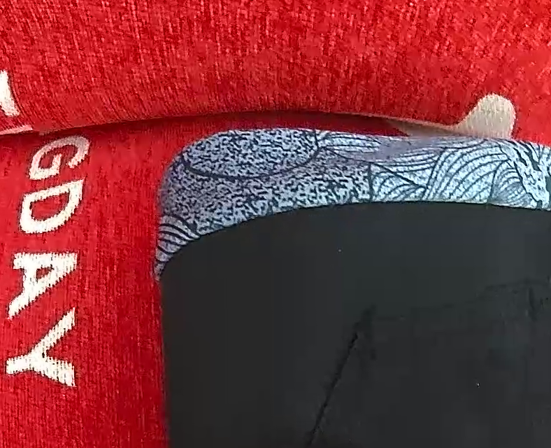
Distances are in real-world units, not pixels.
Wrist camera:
The distance separating pixel [2, 175] and pixel [132, 206] is roughly 4.2 inches.
The image puts pixel [305, 8] at a depth of 9.0 inches.
The real-world distance between pixel [305, 8] and pixel [298, 40] is approximately 0.9 inches.
From pixel [62, 293] to pixel [130, 171] it is 3.8 inches.
Of pixel [62, 293] and pixel [130, 171], the one nearer the lens is pixel [62, 293].
Pixel [435, 26] is at a depth of 9.3 inches.
The z-distance from the camera to pixel [132, 206] is 10.9 inches.
